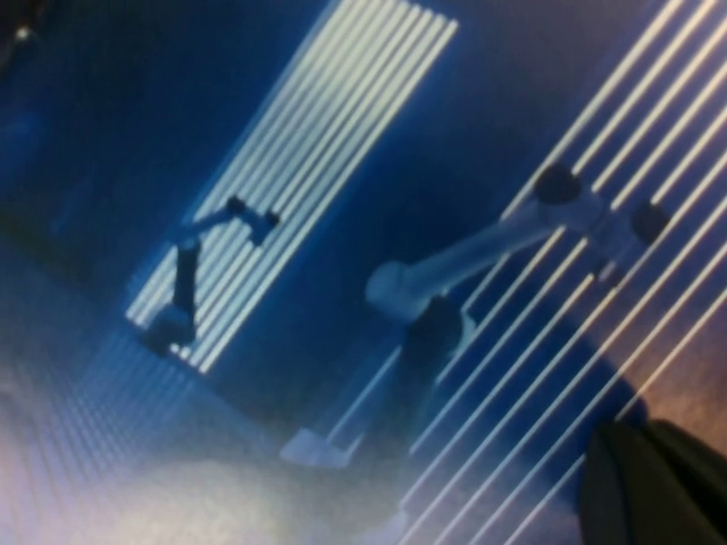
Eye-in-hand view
the spot at (596, 492) depth (from camera): 10.9 cm.
the spot at (646, 426) camera depth: 11.4 cm.
the spot at (677, 506)/the spot at (590, 458) closer to camera: The spot at (677, 506).
the spot at (699, 468) distance from viewpoint: 9.7 cm.
